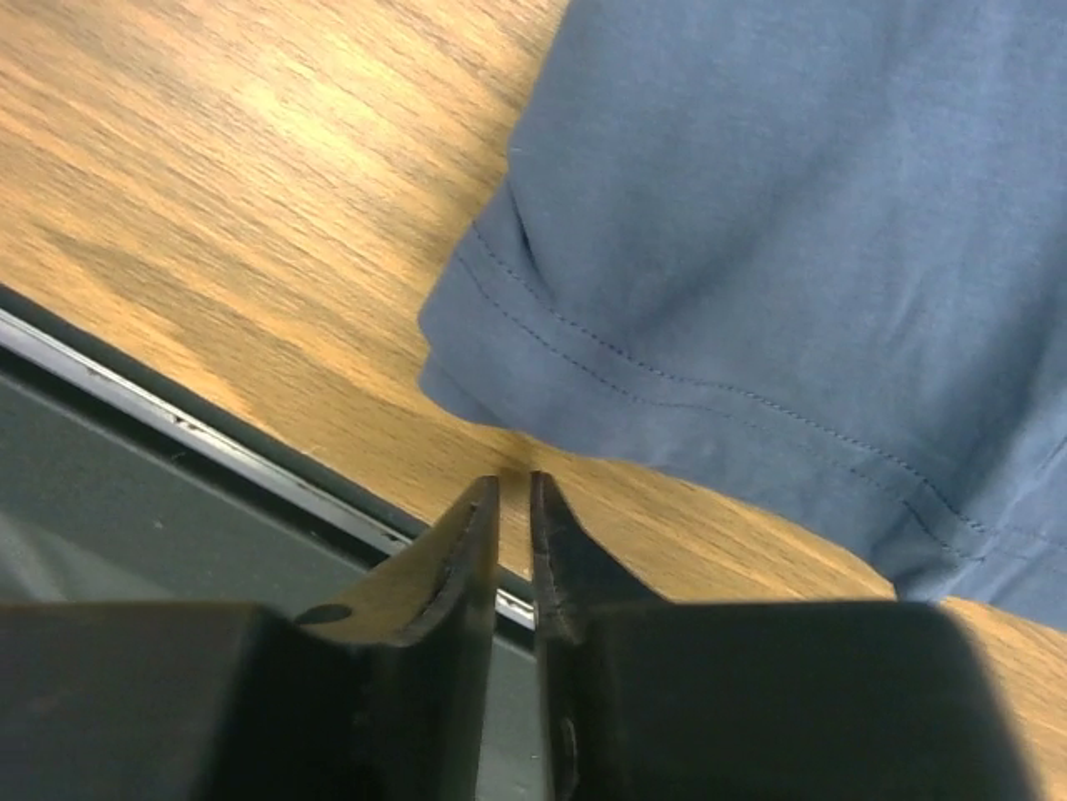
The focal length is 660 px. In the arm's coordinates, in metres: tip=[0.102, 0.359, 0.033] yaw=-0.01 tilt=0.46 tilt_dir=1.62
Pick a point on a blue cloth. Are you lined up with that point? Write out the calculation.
Blue cloth: pixel (761, 267)
Spot straight below the gripper: (515, 475)
Offset right in the image ≈ 0.051 m
Offset up in the image ≈ 0.050 m
Image right, in the arm's axes = (cos(yaw), sin(yaw)) = (cos(-0.01), sin(-0.01)) = (1.000, -0.010)
Image up, in the arm's axes = (-sin(yaw), cos(yaw)) = (0.010, 1.000)
Move = offset right × image right + offset up × image up = 0.051 × (1.000, -0.010) + 0.050 × (0.010, 1.000) = (0.051, 0.049) m
New position = tip + move = (0.102, 0.359) + (0.051, 0.049) = (0.153, 0.408) m
Length of the move = √(0.051² + 0.049²) = 0.071 m
Lined up (within 0.02 m)? 0.071 ≥ 0.02, so no
